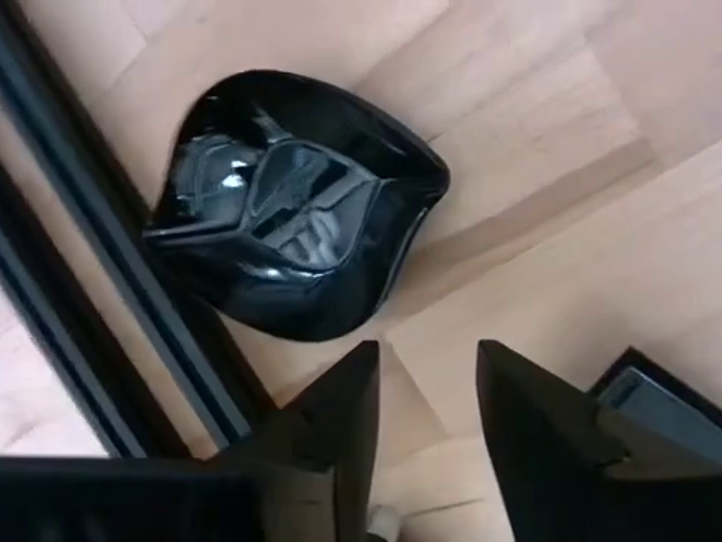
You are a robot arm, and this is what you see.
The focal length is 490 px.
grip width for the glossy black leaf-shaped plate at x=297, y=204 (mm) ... 84
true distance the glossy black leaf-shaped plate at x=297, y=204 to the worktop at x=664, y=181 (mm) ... 112
